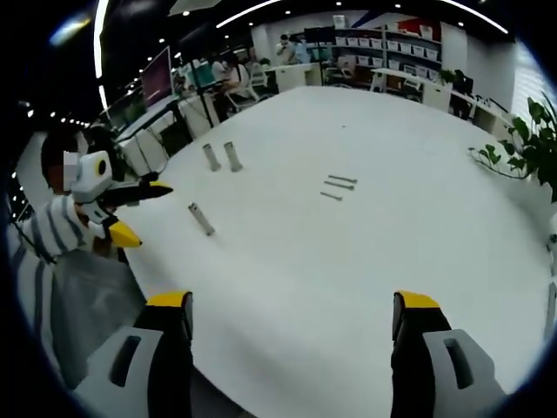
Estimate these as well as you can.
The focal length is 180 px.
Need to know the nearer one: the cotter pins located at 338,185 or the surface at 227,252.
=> The surface at 227,252 is closest.
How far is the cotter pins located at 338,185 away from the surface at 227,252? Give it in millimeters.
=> roughly 209 mm
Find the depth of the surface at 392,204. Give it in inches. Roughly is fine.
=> About 10 in from the camera.
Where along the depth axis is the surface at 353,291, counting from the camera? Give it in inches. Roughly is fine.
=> Looks like 7 in.
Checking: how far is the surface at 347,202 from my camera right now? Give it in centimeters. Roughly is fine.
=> Roughly 28 cm from the viewpoint.
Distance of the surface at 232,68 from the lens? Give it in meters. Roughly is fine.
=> Roughly 1.58 m.
